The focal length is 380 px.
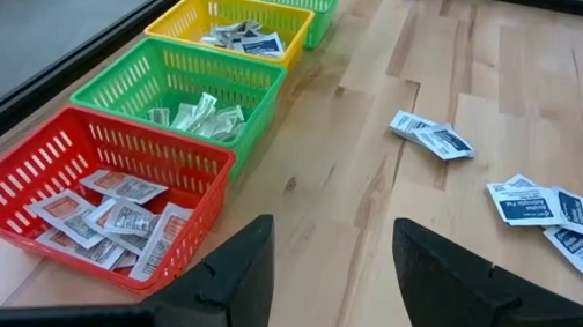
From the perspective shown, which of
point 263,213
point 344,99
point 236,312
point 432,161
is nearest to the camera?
point 236,312

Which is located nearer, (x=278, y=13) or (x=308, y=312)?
(x=308, y=312)

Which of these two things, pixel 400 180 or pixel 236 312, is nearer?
pixel 236 312

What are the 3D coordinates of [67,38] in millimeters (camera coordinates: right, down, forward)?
(-1278, -713, 2185)

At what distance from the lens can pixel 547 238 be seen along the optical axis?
30.0cm

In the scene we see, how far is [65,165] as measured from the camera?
0.312 metres

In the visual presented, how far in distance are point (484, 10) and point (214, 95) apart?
0.468 m

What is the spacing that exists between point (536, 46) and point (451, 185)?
1.043ft

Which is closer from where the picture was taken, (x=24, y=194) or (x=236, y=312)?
(x=236, y=312)

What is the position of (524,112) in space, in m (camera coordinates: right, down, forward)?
(0.265, -0.058, 0.416)

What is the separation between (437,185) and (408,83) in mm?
160

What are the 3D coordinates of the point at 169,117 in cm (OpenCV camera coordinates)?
(-12.7, -4.8, 39.5)

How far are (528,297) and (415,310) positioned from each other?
0.032m

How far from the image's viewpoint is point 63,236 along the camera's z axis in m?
0.284

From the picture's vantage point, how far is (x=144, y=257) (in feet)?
0.878

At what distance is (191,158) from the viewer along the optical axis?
0.298 meters

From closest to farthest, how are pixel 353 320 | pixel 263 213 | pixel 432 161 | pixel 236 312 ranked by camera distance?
pixel 236 312 < pixel 353 320 < pixel 263 213 < pixel 432 161

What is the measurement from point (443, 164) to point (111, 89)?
1.058ft

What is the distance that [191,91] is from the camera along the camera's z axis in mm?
405

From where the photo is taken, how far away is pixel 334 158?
37.0cm

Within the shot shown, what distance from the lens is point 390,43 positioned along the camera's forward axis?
51.4 cm

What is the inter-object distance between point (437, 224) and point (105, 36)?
0.446 metres

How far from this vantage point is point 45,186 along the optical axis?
299 millimetres
